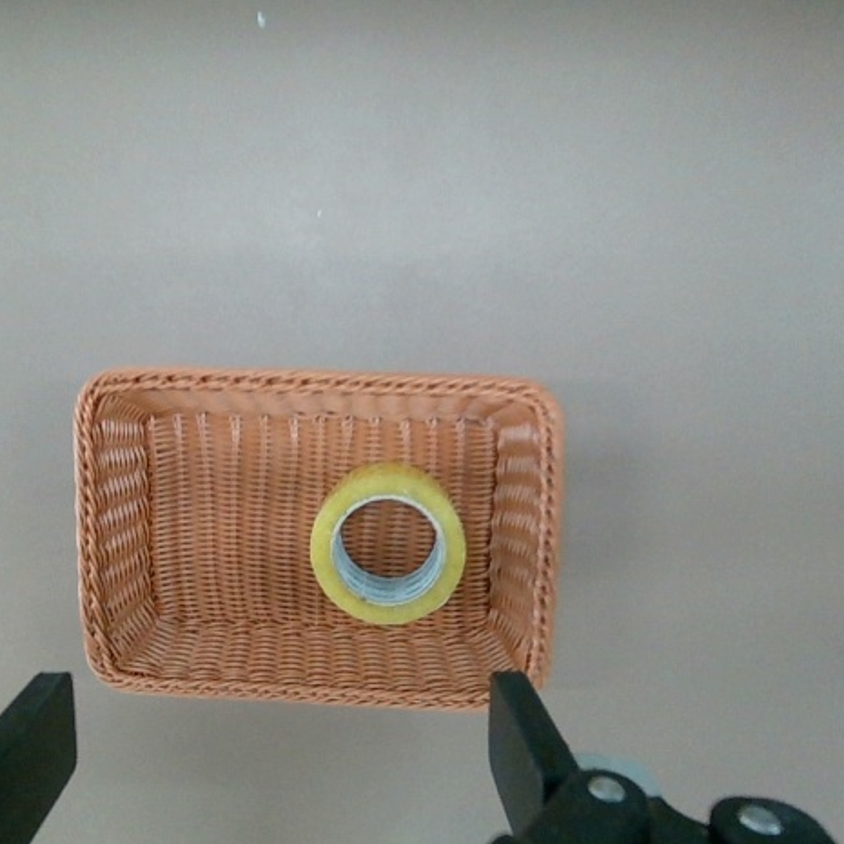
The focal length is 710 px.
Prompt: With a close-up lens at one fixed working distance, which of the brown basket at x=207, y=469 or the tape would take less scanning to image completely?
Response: The tape.

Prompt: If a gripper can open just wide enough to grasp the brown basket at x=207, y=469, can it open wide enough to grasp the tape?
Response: Yes.

